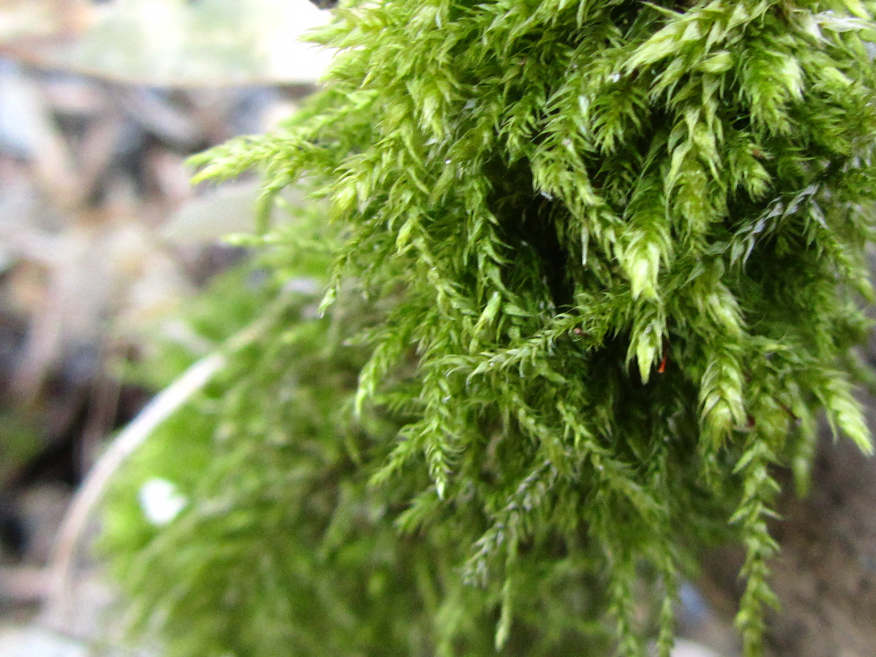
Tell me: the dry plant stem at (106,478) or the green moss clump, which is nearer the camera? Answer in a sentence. The green moss clump is in front.
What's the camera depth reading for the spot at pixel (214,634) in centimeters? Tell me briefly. 8.7 cm, roughly.
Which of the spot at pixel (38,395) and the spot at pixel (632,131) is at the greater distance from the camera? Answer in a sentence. The spot at pixel (38,395) is further away.
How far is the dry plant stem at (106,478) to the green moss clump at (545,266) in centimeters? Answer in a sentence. It's about 5.4 cm.
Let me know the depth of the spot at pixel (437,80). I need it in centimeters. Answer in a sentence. The camera is 5.9 cm from the spot at pixel (437,80).
